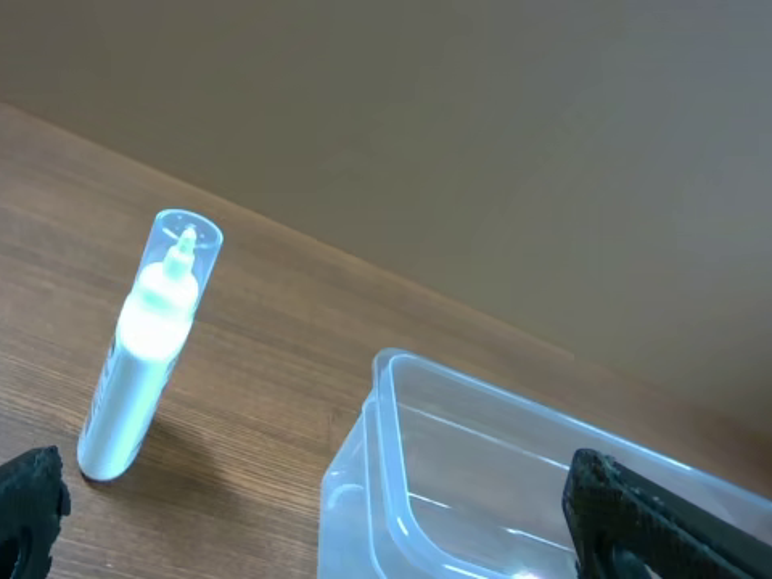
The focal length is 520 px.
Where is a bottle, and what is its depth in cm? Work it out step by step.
Pixel: (185, 238)
Edge pixels: (115, 336), (175, 358)
Size in the image = √((175 − 115)² + (358 − 336)²) = 64 px
Actual size ≈ 2.6 cm
Distance from the camera = focal length × actual size ÷ size in the image = 520 × 2.6 ÷ 64 = 21.1 cm
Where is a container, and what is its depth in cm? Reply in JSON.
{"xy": [447, 473], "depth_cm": 31.3}
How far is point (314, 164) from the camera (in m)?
0.572
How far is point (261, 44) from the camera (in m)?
0.512
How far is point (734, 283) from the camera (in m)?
0.621
